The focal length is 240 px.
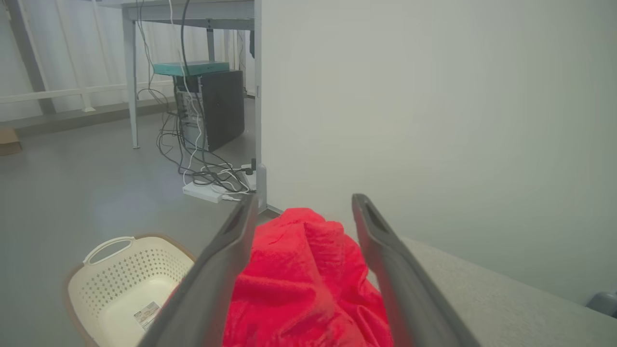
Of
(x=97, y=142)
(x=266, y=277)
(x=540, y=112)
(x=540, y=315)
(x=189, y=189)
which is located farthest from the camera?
(x=97, y=142)

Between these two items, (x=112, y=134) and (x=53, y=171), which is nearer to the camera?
(x=53, y=171)

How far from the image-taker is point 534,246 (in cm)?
50.0

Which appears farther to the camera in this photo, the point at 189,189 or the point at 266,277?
the point at 189,189

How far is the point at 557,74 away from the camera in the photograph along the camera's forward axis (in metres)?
0.387

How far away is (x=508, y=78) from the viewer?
424 millimetres

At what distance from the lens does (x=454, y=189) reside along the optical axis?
0.544 meters

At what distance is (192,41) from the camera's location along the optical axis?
6.635 ft

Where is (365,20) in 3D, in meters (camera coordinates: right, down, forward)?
(0.123, -0.362, 0.508)

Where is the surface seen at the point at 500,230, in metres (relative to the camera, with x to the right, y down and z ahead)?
(0.434, 0.103, 0.524)

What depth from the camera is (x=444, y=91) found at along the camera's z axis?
0.485 m

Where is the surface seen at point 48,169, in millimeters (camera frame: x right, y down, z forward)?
(-1316, -77, 1122)

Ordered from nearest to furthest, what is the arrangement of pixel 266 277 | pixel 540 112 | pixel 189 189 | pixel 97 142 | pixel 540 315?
pixel 266 277
pixel 540 315
pixel 540 112
pixel 189 189
pixel 97 142

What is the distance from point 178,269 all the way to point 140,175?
76.5 cm

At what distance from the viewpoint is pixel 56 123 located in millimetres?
1446

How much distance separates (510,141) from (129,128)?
6.883 feet

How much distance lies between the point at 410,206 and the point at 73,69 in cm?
225.5

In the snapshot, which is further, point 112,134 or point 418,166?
point 112,134

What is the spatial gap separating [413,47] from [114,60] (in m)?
2.208

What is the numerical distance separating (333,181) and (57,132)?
6.415 feet

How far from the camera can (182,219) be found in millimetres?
923

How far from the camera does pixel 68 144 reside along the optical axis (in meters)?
1.371

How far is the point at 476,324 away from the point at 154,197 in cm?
116.1
